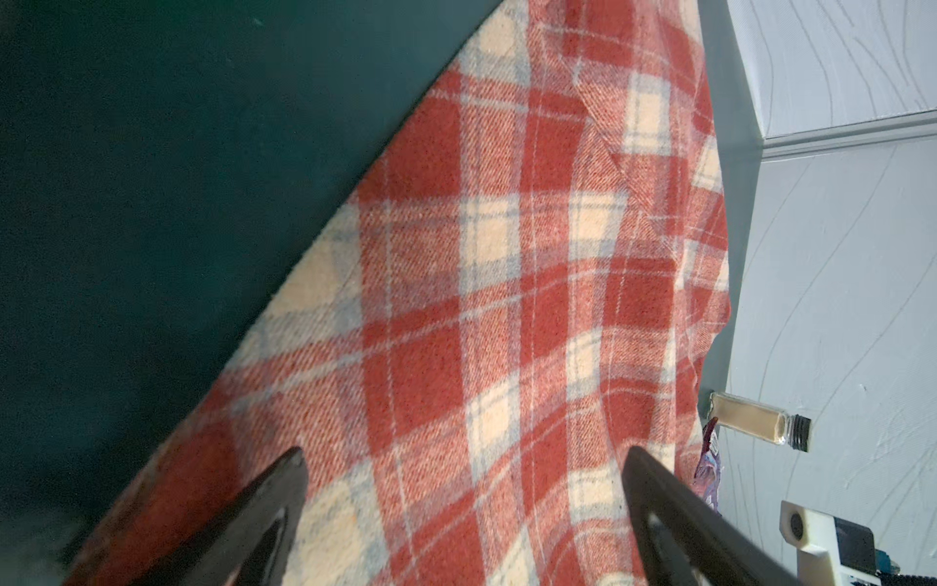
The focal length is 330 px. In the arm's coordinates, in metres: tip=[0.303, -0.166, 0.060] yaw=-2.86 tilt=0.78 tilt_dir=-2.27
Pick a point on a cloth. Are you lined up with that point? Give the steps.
Cloth: at (479, 340)
Where the gripper would land if lowered vertically: (393, 424)
Error right in the image ≈ 0.043 m
Error up in the image ≈ 0.024 m
Image right, in the arm's axes = (cos(yaw), sin(yaw)) = (cos(-2.86), sin(-2.86)) = (-0.961, -0.278)
Image up, in the arm's axes = (-sin(yaw), cos(yaw)) = (0.278, -0.961)
Move = error right · image right + error up · image up = 0.043 · (-0.961, -0.278) + 0.024 · (0.278, -0.961) = (-0.035, -0.035) m
New position = tip + move = (0.303, -0.166) + (-0.035, -0.035) = (0.268, -0.201) m
Length of the move = √((-0.035)² + (-0.035)²) = 0.049 m
Lined up (within 0.02 m)? 0.049 ≥ 0.02, so no
